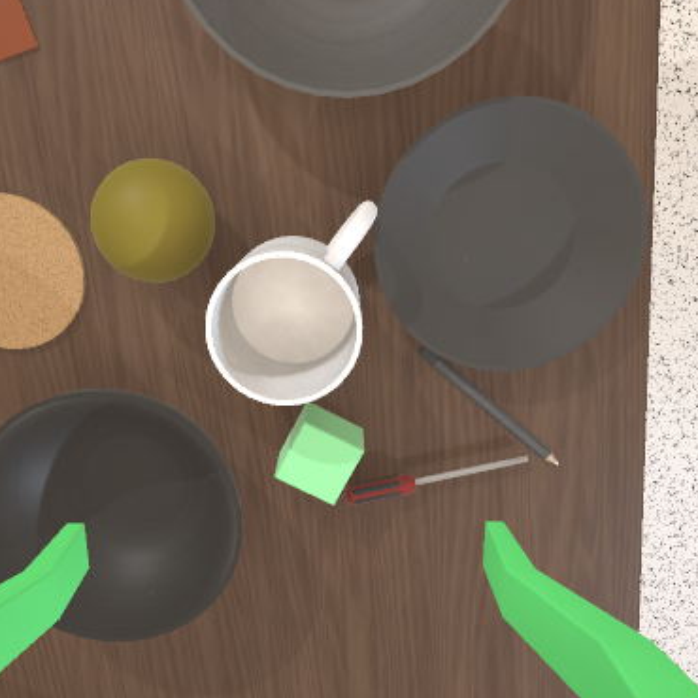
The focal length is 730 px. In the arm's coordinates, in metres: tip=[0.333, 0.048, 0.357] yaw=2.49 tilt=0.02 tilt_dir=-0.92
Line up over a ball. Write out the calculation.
Ball: pixel (151, 219)
Where the gripper would land: (321, 307)
Error right in the picture ~ -0.083 m
Error up in the picture ~ 0.058 m
Picture right, in the arm's axes = (cos(yaw), sin(yaw)) = (cos(2.49), sin(2.49)) = (-0.795, 0.606)
Picture up, in the arm's axes = (-sin(yaw), cos(yaw)) = (-0.606, -0.795)
Move = error right * picture right + error up * picture up = -0.083 * (-0.795, 0.606) + 0.058 * (-0.606, -0.795) = (0.031, -0.096) m
Goal = tip + move = (0.333, 0.048) + (0.031, -0.096) = (0.364, -0.048) m
Length of the move = sqrt(0.031**2 + (-0.096)**2) = 0.101 m
Lined up before moving (within 0.02 m)? 0.101 >= 0.02, so no
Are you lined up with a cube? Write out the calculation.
Cube: pixel (319, 453)
Where the gripper would land: (321, 307)
Error right in the picture ~ -0.001 m
Error up in the picture ~ -0.080 m
Picture right, in the arm's axes = (cos(yaw), sin(yaw)) = (cos(2.49), sin(2.49)) = (-0.795, 0.606)
Picture up, in the arm's axes = (-sin(yaw), cos(yaw)) = (-0.606, -0.795)
Move = error right * picture right + error up * picture up = -0.001 * (-0.795, 0.606) + (-0.080) * (-0.606, -0.795) = (0.049, 0.063) m
Goal = tip + move = (0.333, 0.048) + (0.049, 0.063) = (0.382, 0.111) m
Length of the move = sqrt(0.049**2 + 0.063**2) = 0.080 m
Lined up (within 0.02 m)? 0.080 >= 0.02, so no
